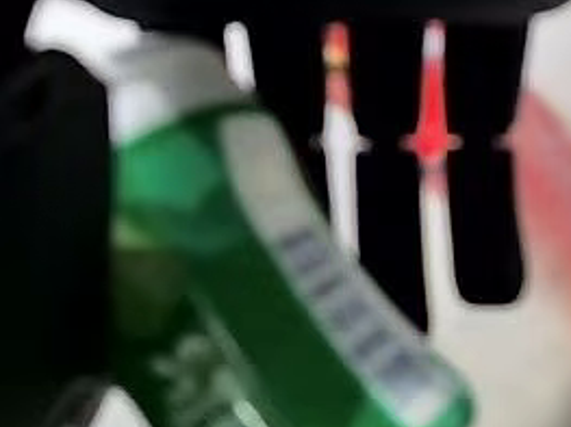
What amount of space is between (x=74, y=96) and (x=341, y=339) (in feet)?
0.151

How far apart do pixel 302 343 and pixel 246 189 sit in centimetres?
2.2

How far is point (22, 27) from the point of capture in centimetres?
7.0

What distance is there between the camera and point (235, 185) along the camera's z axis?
0.092 m

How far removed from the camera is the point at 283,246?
9.3 centimetres

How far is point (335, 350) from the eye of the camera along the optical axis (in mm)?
89

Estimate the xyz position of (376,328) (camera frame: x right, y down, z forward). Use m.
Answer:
(0.013, 0.016, 0.094)

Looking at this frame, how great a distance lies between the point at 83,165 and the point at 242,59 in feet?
0.145

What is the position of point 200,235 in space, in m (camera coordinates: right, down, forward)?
(-0.011, 0.003, 0.089)

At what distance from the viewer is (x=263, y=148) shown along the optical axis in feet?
0.312

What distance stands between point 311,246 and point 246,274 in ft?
0.037

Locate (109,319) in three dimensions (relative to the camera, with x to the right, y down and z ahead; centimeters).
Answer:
(-2.2, 1.3, 8.8)

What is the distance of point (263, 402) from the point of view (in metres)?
0.087

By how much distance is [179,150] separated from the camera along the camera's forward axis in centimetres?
9.1

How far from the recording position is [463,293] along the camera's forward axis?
0.123 m

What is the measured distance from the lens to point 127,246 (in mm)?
89
